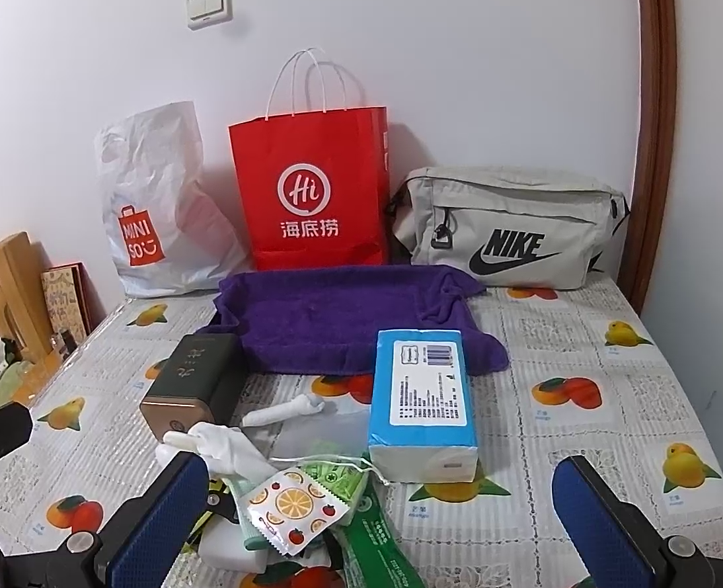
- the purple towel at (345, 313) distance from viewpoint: 23 in
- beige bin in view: NO
